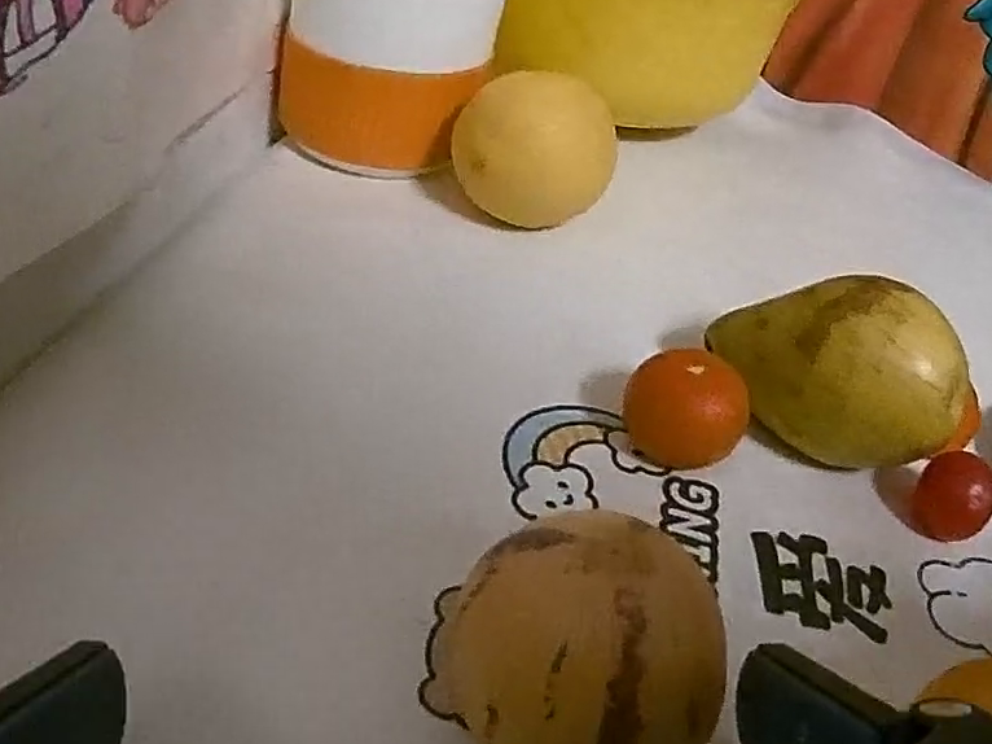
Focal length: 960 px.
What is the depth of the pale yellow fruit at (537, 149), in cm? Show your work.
Physical size ≈ 5.7 cm
Edge pixels: (453, 141), (615, 158)
Size in the image = √((615 − 453)² + (158 − 141)²) = 163 px
Distance from the camera = focal length × physical size / size in the image = 960 × 5.7 / 163 = 33.6 cm
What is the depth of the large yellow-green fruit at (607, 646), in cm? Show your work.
Physical size ≈ 4.6 cm
Edge pixels: (475, 739), (706, 578)
Size in the image = √((706 − 475)² + (739 − 578)²) = 282 px
Distance from the camera = focal length × physical size / size in the image = 960 × 4.6 / 282 = 15.7 cm
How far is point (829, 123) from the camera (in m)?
0.52
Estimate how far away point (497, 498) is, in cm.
22.3
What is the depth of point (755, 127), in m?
0.48
